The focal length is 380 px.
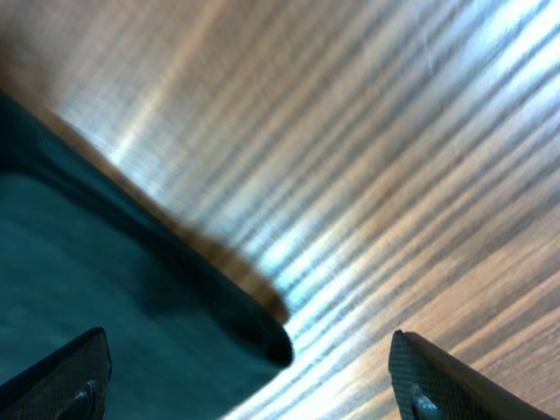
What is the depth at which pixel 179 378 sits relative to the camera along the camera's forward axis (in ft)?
0.428

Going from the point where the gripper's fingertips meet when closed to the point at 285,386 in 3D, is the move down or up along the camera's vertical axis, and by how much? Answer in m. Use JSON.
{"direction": "down", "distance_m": 0.032}

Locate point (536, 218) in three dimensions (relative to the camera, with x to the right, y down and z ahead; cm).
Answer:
(7.3, 0.2, 11.2)

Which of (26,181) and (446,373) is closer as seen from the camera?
(446,373)

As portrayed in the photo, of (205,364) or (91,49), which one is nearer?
(91,49)

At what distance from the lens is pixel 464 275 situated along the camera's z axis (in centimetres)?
12.1

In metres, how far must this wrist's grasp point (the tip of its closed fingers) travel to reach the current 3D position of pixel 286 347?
0.038

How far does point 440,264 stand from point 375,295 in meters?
0.022

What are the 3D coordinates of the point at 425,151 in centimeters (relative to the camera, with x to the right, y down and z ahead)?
(3.7, -1.5, 10.0)

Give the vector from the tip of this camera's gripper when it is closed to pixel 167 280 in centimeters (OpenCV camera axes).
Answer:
(-2.8, -1.4, 1.6)

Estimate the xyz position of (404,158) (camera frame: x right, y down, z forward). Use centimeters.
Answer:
(3.2, -1.4, 10.0)

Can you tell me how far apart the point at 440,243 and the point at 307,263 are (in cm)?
4.0

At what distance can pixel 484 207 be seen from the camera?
109 mm

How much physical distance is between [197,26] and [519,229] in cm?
10.4

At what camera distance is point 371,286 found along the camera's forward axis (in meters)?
0.121

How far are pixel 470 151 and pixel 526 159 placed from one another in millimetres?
16

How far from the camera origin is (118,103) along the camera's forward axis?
0.088 metres

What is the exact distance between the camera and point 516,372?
0.478ft

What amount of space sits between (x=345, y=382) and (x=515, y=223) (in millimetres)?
80

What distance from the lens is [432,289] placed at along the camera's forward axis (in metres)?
0.123

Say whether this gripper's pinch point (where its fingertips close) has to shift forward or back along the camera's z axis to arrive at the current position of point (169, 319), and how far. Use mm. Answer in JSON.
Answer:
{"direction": "forward", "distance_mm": 23}

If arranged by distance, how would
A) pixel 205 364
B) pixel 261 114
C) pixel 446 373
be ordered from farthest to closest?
pixel 205 364, pixel 261 114, pixel 446 373

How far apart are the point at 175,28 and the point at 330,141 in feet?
0.147

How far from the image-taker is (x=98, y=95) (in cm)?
8.7

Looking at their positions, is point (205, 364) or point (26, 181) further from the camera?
point (205, 364)

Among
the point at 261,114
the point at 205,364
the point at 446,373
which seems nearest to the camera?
the point at 446,373

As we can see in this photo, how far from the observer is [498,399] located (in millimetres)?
63
